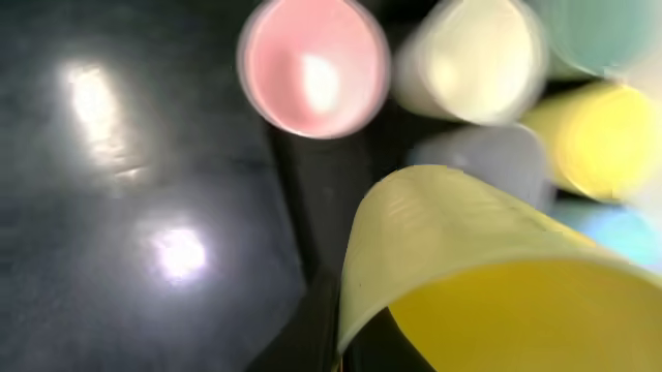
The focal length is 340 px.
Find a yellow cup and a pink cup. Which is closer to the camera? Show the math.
Yellow cup: pixel (594, 124), depth ≈ 22.1 cm
Pink cup: pixel (313, 50), depth ≈ 18.9 cm
Compare the depths: 18.9 < 22.1
Closer: pink cup
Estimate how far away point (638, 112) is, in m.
0.22
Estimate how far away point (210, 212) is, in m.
0.25
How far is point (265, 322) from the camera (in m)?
0.27
